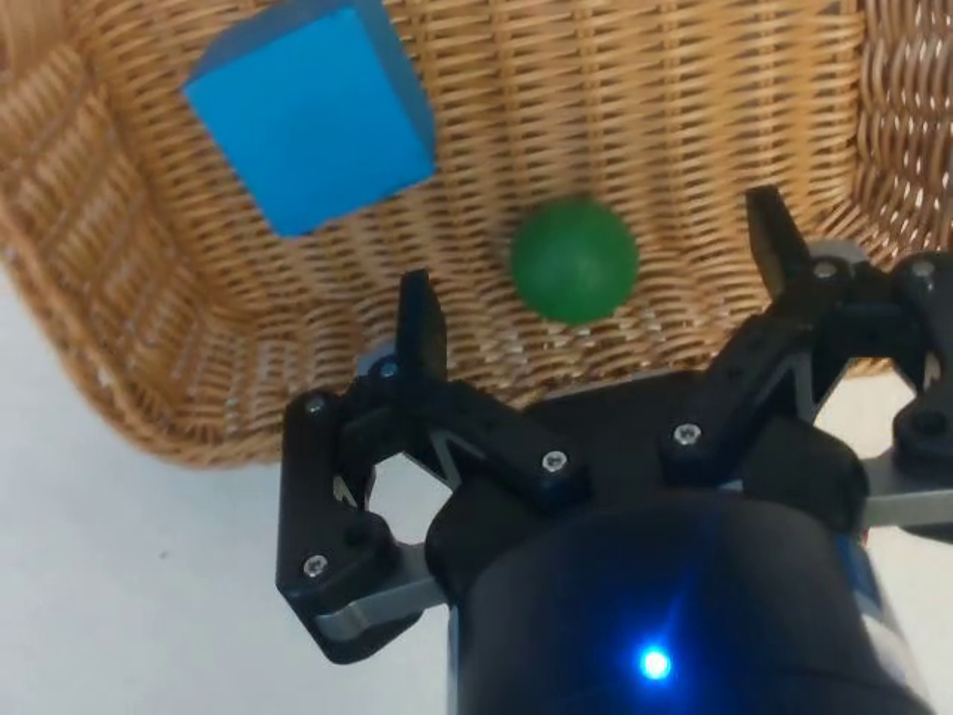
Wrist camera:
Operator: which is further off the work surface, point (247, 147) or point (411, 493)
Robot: It's point (247, 147).
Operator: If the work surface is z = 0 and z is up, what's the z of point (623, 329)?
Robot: Its height is 4.4 cm.
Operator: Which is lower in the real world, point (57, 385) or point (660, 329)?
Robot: Point (57, 385) is lower.
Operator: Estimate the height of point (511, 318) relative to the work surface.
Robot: Its height is 3.2 cm.
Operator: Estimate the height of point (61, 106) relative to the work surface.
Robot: It's 3.0 cm up.
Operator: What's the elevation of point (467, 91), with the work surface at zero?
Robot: Its height is 1.6 cm.
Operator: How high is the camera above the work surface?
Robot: It's 29.7 cm up.
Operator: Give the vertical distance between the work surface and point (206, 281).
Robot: It's 1.6 cm up.
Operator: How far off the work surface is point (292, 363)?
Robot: It's 3.5 cm up.
